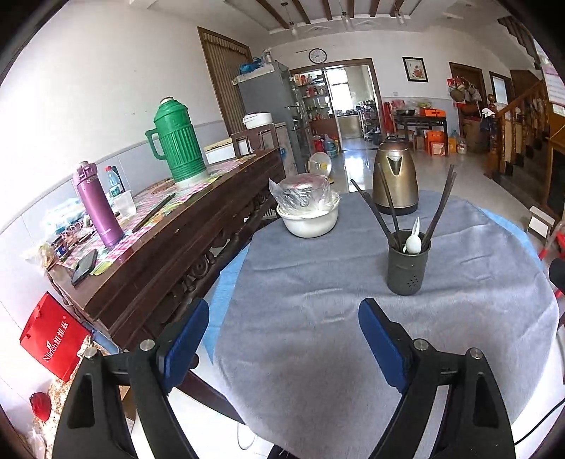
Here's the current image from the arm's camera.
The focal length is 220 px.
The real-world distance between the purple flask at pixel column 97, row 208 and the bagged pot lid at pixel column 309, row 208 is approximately 0.532 m.
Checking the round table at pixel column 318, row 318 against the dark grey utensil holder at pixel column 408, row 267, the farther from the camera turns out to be the round table.
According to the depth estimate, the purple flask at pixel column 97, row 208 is 0.364 m from the camera.
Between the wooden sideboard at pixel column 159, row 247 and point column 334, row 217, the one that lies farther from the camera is point column 334, row 217.
